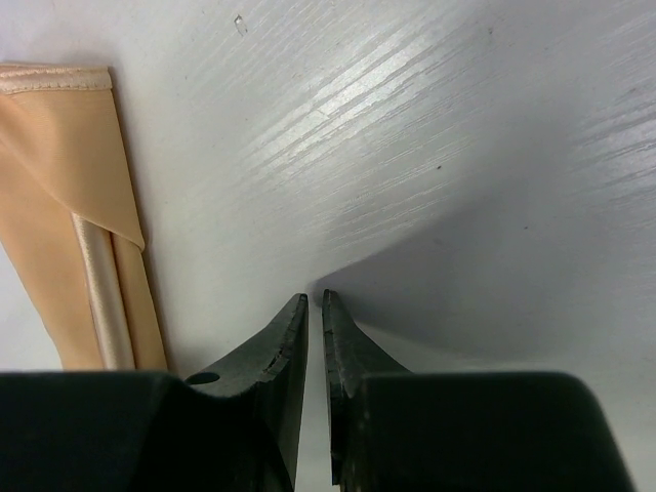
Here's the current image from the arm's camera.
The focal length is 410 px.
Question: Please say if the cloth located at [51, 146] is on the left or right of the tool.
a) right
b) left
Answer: b

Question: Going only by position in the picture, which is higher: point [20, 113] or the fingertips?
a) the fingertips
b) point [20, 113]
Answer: b

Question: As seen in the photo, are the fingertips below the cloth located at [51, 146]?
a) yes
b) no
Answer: a

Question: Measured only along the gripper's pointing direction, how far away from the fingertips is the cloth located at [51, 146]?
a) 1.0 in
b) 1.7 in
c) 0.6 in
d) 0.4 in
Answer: b

